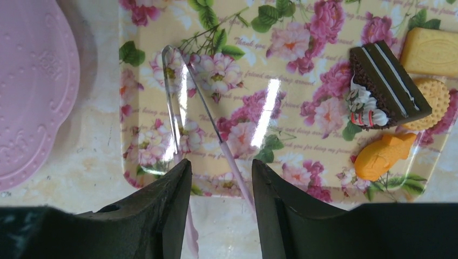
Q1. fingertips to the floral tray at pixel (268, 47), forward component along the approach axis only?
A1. Roughly 9.5 cm

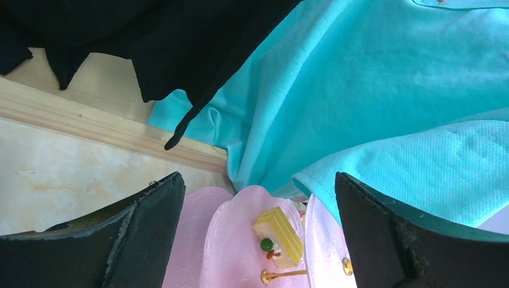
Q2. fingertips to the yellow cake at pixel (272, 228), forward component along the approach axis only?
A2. Roughly 3.4 cm

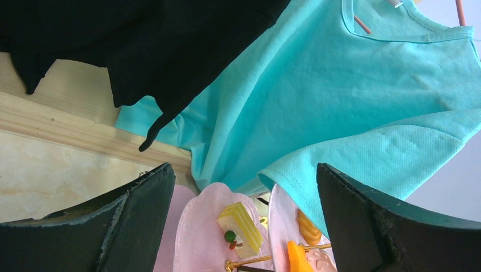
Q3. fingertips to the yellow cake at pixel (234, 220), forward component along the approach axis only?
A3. Roughly 3.8 cm

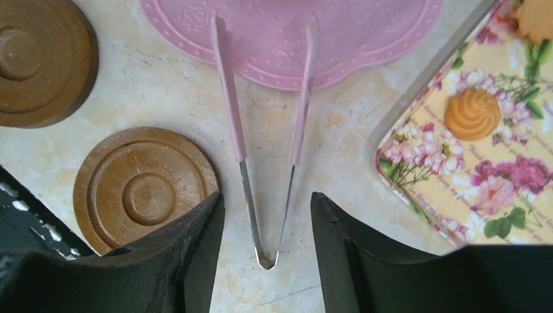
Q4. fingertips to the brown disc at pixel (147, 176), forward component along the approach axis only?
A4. Roughly 4.8 cm

